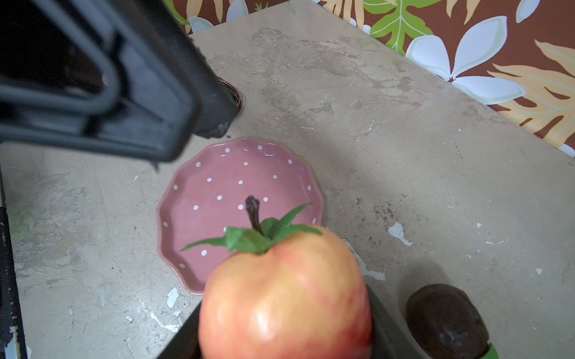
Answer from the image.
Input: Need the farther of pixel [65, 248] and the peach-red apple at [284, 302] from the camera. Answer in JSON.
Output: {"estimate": "pixel [65, 248]"}
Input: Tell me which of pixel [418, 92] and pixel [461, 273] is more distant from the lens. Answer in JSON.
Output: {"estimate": "pixel [418, 92]"}
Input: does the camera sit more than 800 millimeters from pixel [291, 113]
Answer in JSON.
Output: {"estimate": false}
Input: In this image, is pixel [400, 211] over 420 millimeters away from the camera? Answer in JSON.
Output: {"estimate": false}
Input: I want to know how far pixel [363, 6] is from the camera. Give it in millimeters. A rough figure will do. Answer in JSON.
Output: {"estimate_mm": 529}
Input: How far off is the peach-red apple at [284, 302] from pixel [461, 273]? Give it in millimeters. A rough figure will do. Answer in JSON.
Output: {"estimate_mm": 293}
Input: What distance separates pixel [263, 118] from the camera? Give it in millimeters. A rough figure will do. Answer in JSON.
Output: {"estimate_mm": 360}
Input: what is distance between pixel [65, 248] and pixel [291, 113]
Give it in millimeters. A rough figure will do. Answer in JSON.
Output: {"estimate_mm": 347}
